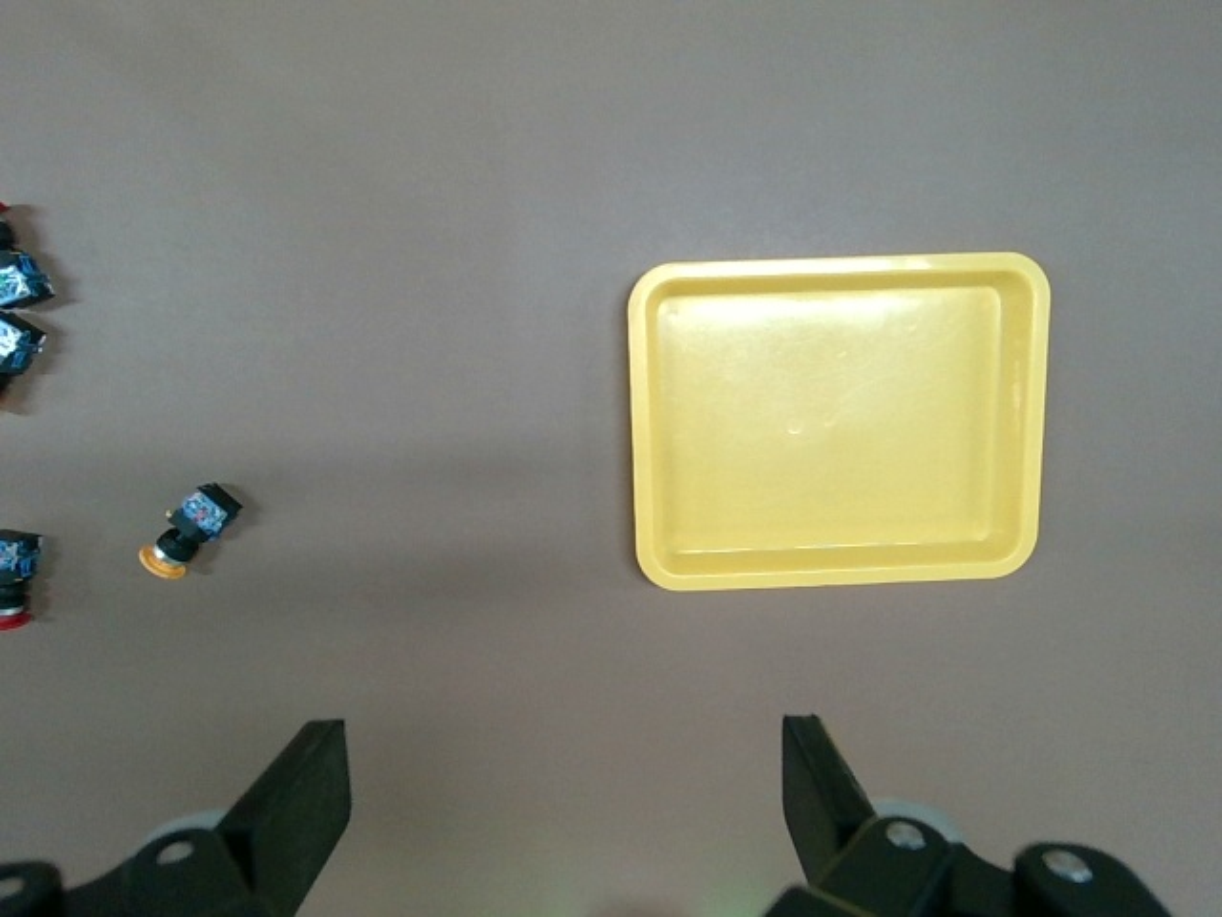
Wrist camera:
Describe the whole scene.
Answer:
A shallow yellow tray with rounded corners sits on a plain grey surface, to the right of centre. Several small dark objects with blue patterned parts lie towards the left, most of them cut off by the edge of the photo. Two black gripper fingers reach in from the bottom.
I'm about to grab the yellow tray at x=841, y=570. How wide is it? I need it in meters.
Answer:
0.33
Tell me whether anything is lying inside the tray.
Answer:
No, the tray is empty.
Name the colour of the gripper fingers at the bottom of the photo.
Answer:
Black
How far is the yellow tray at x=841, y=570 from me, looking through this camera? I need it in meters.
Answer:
0.61
